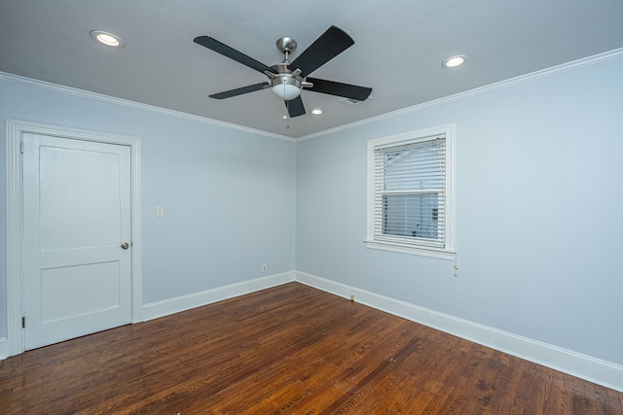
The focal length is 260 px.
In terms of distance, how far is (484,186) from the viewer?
2.74 m

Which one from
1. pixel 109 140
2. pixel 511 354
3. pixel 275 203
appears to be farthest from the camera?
pixel 275 203

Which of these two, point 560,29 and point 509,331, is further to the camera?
point 509,331

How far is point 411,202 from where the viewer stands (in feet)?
11.0

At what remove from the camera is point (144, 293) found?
324 centimetres

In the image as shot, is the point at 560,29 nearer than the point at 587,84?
Yes

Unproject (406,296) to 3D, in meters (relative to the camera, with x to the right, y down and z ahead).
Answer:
(1.20, 1.13, 3.34)

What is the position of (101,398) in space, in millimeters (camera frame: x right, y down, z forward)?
(-1547, 1414, 1948)

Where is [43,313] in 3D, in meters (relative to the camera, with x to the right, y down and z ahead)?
(-2.71, 1.07, 2.67)

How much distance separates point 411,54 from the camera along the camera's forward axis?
2.11m

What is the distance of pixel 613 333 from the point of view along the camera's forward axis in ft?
6.89

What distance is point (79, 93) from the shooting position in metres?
2.80

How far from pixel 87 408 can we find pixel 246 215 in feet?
9.04

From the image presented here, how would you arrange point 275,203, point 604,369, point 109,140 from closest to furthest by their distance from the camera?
point 604,369
point 109,140
point 275,203

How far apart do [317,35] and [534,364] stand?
10.9ft

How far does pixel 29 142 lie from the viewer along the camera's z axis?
2596mm

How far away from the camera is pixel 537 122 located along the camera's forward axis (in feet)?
7.97

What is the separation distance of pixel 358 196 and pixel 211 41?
285 centimetres

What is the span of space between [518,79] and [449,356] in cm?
269

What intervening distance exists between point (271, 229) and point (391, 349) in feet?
8.67

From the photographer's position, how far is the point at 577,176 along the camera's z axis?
2246 mm

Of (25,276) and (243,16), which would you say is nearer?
(243,16)

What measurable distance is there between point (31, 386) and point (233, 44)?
3.08 metres
